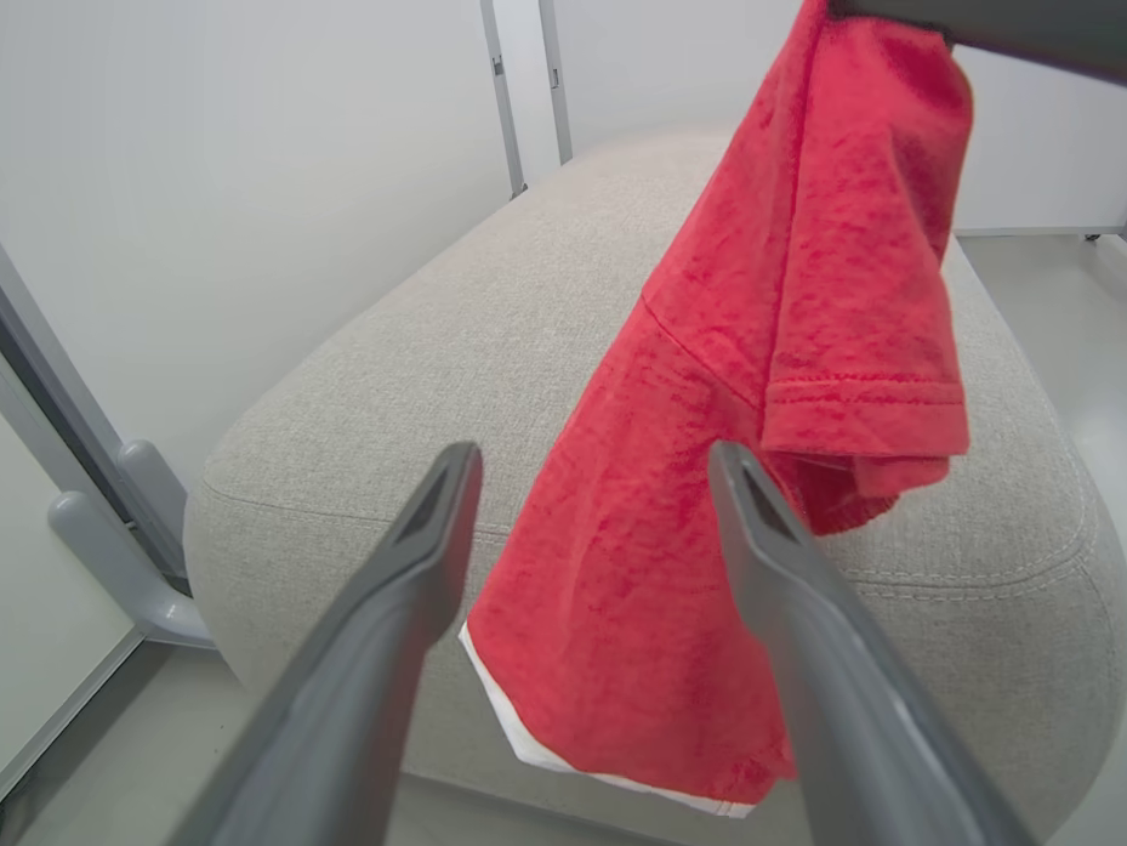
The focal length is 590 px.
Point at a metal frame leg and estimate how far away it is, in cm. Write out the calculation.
Location: (127, 557)
Edges: (57, 498), (193, 646)
Size in pixels = sqrt((193 - 57)^2 + (646 - 498)^2) = 201 px
Real size ≈ 19.6 cm
Distance from the camera = focal length * real size / size in pixels = 590 * 19.6 / 201 = 57.5 cm
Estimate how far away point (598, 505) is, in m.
0.18
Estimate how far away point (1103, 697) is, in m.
0.24
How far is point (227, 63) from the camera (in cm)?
66.1
